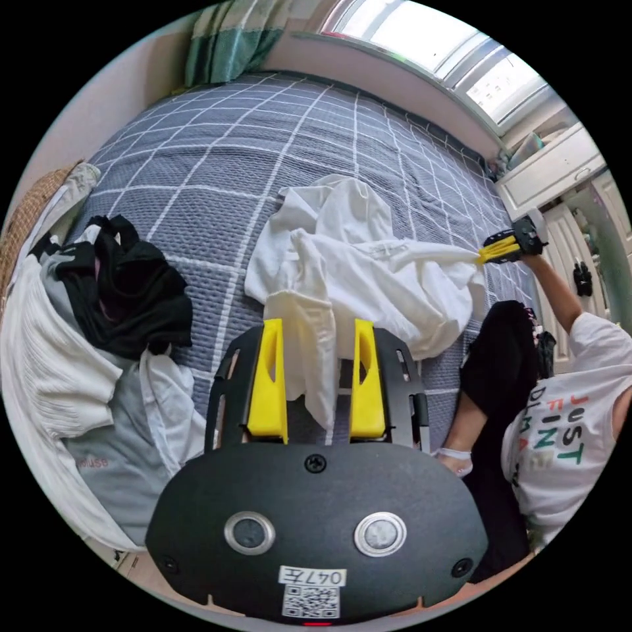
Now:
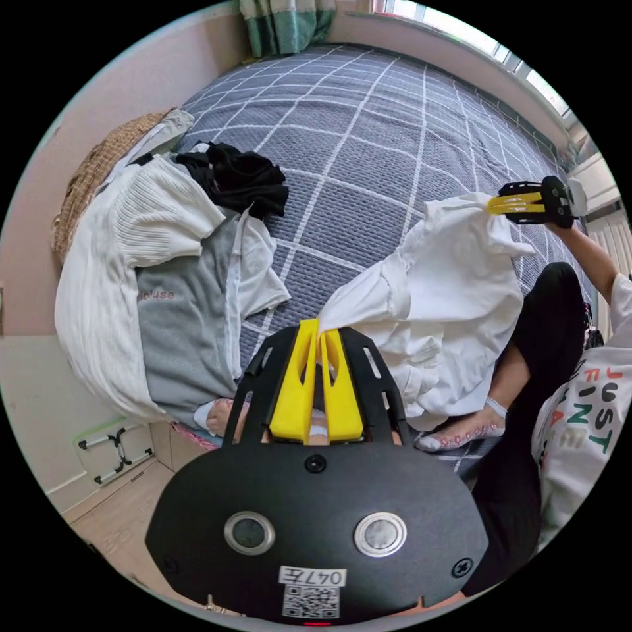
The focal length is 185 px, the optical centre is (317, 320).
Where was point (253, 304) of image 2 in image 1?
[188, 452]
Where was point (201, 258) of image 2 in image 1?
[115, 422]
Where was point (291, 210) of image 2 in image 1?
[200, 328]
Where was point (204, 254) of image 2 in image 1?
[116, 415]
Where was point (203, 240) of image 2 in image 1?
[108, 403]
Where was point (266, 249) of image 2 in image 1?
[182, 393]
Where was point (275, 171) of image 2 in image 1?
[171, 276]
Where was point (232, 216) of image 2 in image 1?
[130, 367]
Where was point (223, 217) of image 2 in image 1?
[119, 371]
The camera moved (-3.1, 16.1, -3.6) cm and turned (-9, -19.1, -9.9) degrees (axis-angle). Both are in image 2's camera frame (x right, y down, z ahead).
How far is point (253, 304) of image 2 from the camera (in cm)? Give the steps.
Same point in image 1: (188, 452)
Lens distortion: too large to triangulate
Estimated depth ≈ 31.7 cm
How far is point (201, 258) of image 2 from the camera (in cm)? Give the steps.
Same point in image 1: (115, 422)
Lens distortion: too large to triangulate
Estimated depth ≈ 25.3 cm
